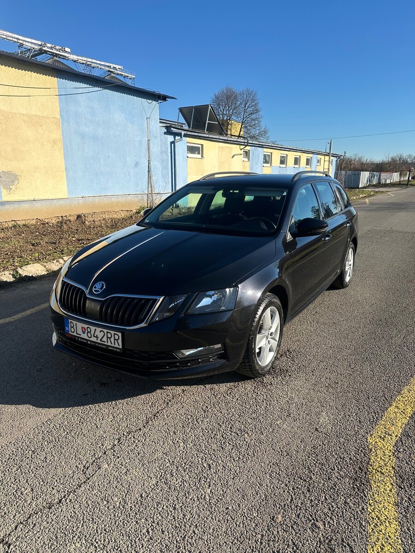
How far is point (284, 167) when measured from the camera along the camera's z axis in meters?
25.3

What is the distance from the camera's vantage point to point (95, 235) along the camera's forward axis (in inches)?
386

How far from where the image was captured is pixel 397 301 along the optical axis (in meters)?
5.00

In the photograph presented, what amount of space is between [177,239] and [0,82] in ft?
33.5

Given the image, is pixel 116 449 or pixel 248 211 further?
pixel 248 211

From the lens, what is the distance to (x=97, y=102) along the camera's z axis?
13.0 m

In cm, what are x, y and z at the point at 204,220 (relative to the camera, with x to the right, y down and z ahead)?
(-4, -59, 388)

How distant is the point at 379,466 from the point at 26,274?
19.1ft

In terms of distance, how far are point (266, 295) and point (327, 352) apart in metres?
1.12

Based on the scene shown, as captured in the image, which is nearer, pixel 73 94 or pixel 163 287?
pixel 163 287

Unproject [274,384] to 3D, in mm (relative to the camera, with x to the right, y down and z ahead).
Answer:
(556, 897, 3055)

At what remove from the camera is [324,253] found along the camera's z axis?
4.24 metres

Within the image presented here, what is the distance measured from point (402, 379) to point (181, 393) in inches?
73.4

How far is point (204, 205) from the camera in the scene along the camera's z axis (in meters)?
4.26

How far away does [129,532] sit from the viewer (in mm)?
1811

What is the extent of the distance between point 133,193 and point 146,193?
742 millimetres

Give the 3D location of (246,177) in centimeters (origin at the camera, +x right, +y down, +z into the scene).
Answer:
(48, -120, 446)

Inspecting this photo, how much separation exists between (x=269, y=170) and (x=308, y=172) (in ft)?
66.1

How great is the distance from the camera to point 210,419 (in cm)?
263

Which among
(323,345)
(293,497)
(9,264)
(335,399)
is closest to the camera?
(293,497)

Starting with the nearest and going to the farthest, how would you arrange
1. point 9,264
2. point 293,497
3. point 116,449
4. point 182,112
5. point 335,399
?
point 293,497 → point 116,449 → point 335,399 → point 9,264 → point 182,112

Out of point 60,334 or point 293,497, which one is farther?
point 60,334

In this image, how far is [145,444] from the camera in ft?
7.86
